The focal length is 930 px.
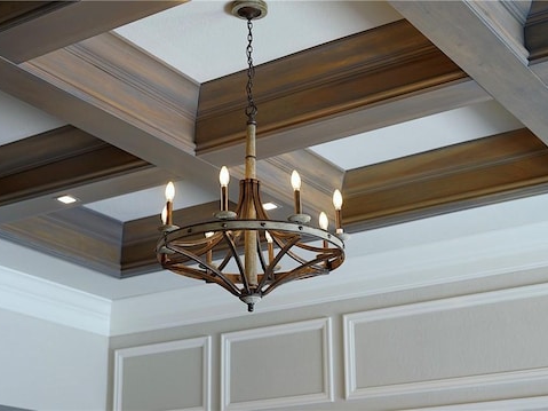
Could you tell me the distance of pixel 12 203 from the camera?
3.93 metres

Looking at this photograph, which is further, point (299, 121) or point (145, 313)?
point (145, 313)

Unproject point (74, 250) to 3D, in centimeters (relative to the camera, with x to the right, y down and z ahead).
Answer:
(-99, 22, 459)

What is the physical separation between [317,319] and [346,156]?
110cm

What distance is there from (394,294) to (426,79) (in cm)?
181

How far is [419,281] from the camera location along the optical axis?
451 centimetres

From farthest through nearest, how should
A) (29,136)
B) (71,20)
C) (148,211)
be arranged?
(148,211) → (29,136) → (71,20)

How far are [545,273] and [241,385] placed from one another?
1.67 metres

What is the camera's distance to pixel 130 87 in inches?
124

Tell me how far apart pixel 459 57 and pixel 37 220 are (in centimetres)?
243

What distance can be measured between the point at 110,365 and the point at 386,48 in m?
3.09

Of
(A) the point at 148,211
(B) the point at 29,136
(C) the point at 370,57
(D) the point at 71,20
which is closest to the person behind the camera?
(D) the point at 71,20

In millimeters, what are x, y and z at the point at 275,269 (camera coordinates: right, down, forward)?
(3, 176, 2559)

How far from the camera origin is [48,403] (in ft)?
16.5

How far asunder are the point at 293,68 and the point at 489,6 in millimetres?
850

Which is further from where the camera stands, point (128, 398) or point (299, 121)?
point (128, 398)

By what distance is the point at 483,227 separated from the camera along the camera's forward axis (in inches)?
167

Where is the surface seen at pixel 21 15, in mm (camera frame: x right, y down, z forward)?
(-702, -527, 2554)

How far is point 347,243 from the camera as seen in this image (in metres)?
4.35

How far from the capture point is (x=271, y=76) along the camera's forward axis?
3291 millimetres

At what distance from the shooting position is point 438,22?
253cm

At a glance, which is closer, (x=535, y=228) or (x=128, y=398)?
(x=535, y=228)

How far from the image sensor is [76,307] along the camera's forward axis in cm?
527
